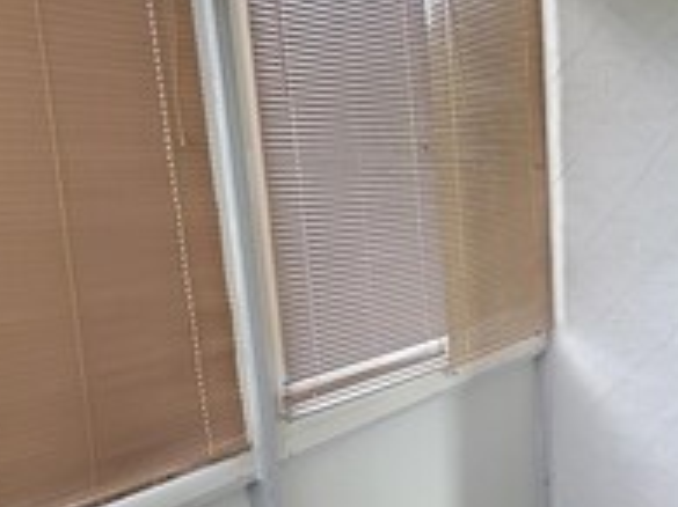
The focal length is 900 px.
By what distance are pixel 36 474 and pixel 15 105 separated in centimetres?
62

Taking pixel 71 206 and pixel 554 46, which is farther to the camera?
pixel 554 46

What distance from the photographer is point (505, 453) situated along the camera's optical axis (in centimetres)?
302

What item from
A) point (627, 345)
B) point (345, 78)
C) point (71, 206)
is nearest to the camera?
point (71, 206)

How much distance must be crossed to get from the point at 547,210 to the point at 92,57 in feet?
5.76

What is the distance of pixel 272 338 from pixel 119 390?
0.40 metres

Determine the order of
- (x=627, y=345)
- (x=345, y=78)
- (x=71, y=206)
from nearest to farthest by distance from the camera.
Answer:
(x=71, y=206), (x=345, y=78), (x=627, y=345)

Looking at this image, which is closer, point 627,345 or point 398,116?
point 398,116

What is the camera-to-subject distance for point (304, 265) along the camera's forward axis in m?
2.19

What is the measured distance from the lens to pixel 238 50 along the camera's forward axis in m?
2.03

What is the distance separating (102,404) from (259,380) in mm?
356

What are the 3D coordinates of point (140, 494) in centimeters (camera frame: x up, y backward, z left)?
(-47, -184, 36)

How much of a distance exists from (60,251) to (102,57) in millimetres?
362

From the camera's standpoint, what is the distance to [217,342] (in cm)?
198

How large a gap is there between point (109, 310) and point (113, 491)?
34 cm

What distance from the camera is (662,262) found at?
2891mm

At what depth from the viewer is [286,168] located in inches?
84.6

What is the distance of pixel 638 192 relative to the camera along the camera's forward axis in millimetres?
2914

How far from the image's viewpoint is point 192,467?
1931 mm

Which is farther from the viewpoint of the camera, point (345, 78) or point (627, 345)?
point (627, 345)

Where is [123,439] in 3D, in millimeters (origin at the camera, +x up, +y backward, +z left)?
(-354, -1812, 381)

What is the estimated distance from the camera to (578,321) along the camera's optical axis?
310 centimetres

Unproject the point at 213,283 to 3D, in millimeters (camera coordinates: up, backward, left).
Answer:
(-66, -1981, 236)
